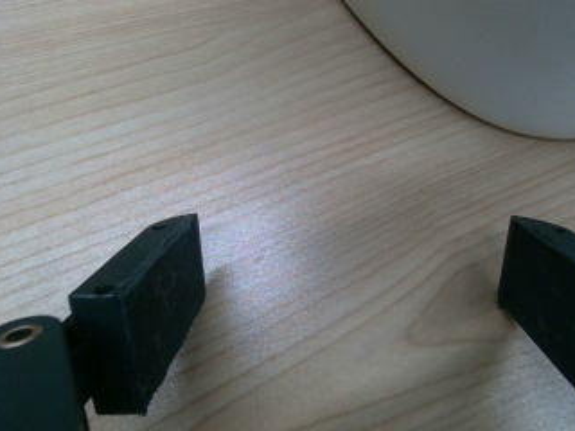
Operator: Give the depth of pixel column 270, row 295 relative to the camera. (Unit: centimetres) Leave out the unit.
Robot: 10.4
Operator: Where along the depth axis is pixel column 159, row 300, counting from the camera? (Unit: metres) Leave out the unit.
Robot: 0.071
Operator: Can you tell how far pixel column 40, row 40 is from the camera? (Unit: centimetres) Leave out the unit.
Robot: 15.6
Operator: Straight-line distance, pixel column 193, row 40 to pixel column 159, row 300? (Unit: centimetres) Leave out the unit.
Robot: 11.8
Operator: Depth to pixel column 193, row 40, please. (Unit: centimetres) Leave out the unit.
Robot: 15.4
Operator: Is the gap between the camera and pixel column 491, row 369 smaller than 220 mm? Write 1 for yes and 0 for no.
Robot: 1
